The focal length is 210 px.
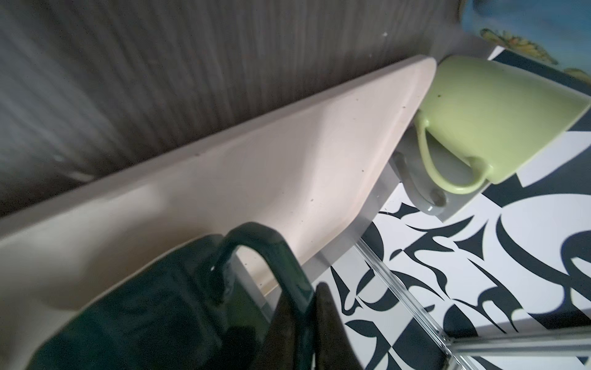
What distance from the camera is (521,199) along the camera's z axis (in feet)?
1.257

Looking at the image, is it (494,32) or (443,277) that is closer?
(494,32)

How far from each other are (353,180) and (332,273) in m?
0.645

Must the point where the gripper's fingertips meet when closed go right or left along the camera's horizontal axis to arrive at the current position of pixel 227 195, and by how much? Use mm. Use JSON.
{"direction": "left", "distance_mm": 43}

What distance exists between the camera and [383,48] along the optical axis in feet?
0.421

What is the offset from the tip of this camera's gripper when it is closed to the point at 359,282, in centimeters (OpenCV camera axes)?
(21.7, 32.5, 69.1)

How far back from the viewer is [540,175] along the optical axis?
1.144 feet

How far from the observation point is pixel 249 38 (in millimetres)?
75

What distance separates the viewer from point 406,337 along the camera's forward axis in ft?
2.287

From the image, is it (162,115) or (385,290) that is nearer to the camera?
(162,115)

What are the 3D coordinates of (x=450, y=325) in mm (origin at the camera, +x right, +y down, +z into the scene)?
(471, 445, 661)

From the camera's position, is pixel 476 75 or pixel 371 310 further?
pixel 371 310

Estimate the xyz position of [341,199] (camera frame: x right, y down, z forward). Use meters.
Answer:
(0.050, 0.027, 0.271)

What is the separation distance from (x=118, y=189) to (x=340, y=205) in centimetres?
25.0

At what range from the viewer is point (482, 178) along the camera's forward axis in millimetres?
179

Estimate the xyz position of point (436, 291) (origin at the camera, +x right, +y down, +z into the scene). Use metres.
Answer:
(0.422, 0.339, 0.653)

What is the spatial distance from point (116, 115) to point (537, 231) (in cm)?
60.2

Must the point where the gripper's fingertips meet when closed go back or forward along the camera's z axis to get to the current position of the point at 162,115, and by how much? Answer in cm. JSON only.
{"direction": "back", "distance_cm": 2.1}

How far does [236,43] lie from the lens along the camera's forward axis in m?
0.073

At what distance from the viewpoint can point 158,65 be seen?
0.208ft

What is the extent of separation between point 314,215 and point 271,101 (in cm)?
16.7

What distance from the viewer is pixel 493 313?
1.725ft

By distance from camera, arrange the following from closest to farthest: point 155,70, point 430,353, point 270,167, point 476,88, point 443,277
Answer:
point 155,70
point 270,167
point 476,88
point 443,277
point 430,353

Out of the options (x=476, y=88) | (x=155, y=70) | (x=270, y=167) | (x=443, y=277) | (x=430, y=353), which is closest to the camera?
(x=155, y=70)

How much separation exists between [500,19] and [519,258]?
0.532 metres

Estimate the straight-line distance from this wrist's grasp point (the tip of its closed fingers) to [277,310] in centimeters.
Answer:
2.5

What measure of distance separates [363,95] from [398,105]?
0.072 m
